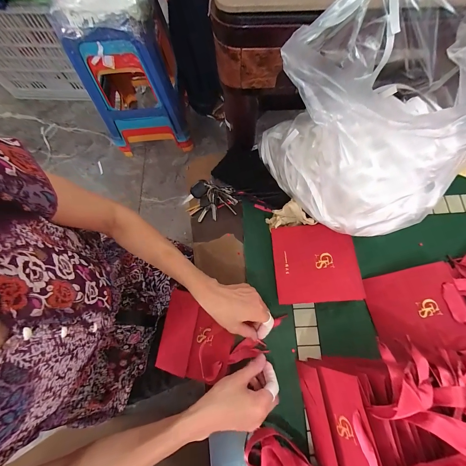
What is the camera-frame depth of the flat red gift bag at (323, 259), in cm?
42.1
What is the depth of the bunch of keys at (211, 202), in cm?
49.5
